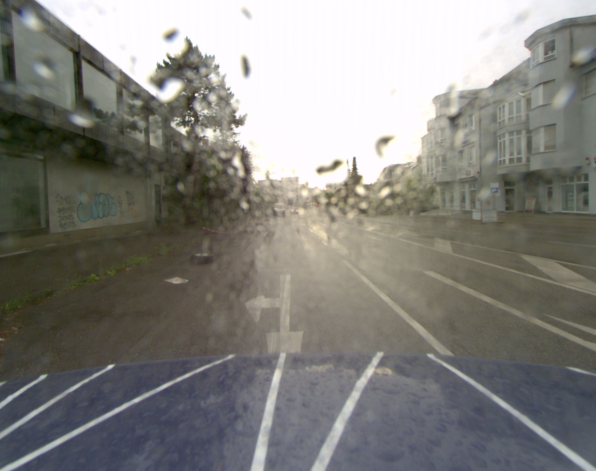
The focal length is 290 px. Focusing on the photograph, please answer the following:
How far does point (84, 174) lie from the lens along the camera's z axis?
11252 millimetres

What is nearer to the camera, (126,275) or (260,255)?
(126,275)

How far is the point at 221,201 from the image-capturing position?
2587 centimetres

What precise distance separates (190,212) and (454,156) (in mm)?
25964

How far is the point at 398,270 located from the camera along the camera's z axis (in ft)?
24.3

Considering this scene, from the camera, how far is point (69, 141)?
8.84 m

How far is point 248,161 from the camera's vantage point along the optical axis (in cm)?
2862

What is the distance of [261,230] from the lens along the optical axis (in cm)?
1968

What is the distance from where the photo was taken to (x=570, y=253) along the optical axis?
876cm

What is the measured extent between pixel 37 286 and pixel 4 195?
6.93 meters

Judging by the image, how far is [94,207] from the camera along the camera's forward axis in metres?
11.9

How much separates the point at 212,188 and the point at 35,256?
45.9 feet

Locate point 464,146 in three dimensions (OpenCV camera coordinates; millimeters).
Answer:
(15628, -8473, 27179)

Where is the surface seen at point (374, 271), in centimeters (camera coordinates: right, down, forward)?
(188, 86, 735)

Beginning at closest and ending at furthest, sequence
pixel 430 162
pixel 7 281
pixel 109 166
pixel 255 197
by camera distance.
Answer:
pixel 7 281
pixel 109 166
pixel 430 162
pixel 255 197

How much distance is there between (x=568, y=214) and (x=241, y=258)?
72.9 feet

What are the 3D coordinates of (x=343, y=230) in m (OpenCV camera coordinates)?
(2.83, -0.39, 18.50)

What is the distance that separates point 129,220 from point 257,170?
18.4 m

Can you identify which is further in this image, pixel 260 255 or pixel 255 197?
pixel 255 197

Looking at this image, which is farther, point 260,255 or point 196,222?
point 196,222

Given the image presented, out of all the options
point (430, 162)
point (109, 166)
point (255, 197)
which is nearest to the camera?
point (109, 166)

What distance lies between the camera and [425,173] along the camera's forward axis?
109 ft

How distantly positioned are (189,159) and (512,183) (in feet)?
82.9
